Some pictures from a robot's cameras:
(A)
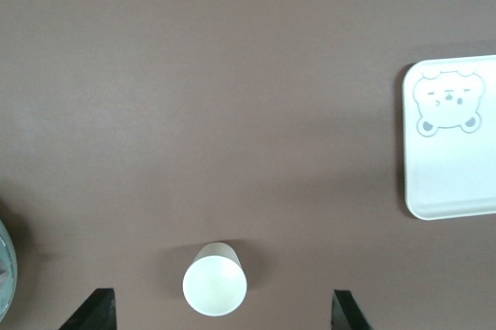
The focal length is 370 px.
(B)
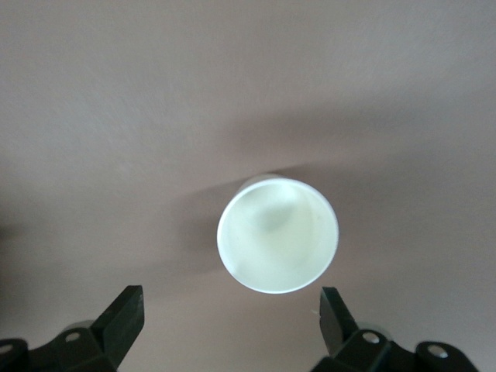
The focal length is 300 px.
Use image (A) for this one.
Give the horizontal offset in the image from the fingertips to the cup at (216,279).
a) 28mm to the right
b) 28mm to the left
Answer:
b
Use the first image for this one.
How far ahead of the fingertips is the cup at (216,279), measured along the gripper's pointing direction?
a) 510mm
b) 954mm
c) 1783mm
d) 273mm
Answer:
d
